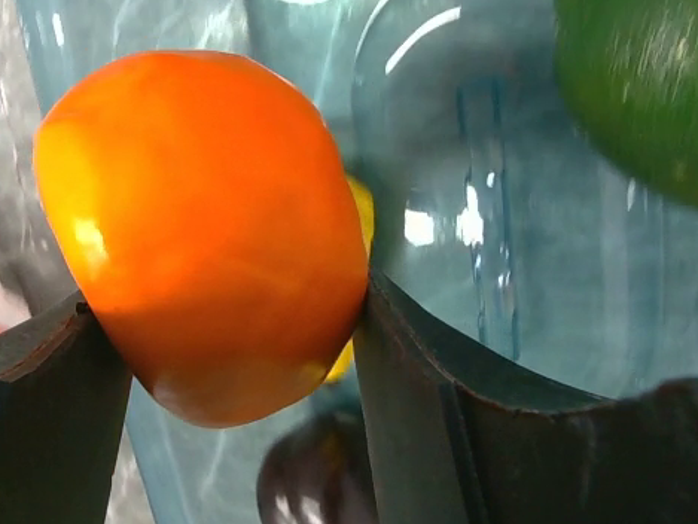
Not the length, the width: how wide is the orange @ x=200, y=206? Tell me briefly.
Edge to edge, the orange @ x=200, y=206 spans 5.5 centimeters.
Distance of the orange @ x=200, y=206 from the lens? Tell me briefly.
The distance between the lens and the orange @ x=200, y=206 is 9.7 centimeters.
